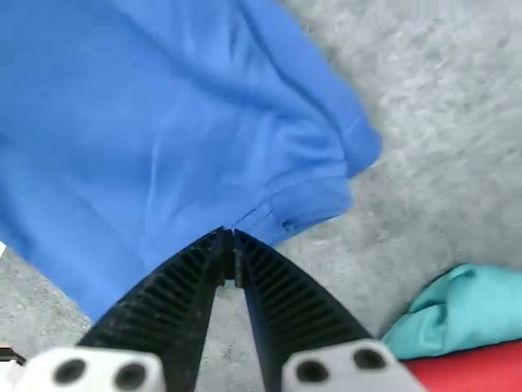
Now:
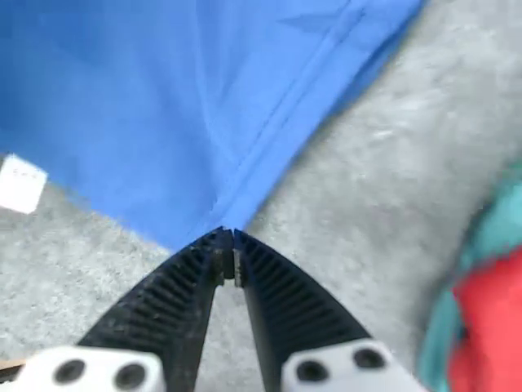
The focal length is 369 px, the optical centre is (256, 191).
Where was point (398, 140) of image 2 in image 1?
[333, 242]
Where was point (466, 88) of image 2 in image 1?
[396, 216]
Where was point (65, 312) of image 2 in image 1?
[28, 318]
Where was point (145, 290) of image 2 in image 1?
on the gripper
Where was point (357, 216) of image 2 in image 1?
hidden
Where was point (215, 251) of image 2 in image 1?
on the gripper
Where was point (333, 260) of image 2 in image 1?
hidden
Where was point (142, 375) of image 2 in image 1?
on the gripper
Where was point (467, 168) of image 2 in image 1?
[387, 273]
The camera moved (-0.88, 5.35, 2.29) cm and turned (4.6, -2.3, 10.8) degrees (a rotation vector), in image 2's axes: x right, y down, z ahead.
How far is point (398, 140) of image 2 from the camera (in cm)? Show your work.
In image 1: (333, 242)
Lens distortion: small
With the camera's turn undone = (333, 242) rotated by (-4.6, 2.3, -10.8) degrees = (361, 256)
Shift in y = 256 − 140 = 116 px
Pixels from centre = 256 − 191 = 65 px
Depth = (focal length × move down − pixels from centre × move ahead) / shift = (369 × 5.35 − 65 × 2.29) / 116 = (1974.15 − 148.85) / 116 = 1825.3 / 116 = 15.7 cm
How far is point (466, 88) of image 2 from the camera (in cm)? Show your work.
In image 1: (396, 216)
Lens distortion: small
With the camera's turn undone = (396, 216) rotated by (-4.6, 2.3, -10.8) degrees = (419, 218)
Shift in y = 218 − 88 = 130 px
Pixels from centre = 218 − 191 = 27 px
Depth = (focal length × move down − pixels from centre × move ahead) / shift = (369 × 5.35 − 27 × 2.29) / 130 = (1974.15 − 61.83) / 130 = 1912.32 / 130 = 14.7 cm
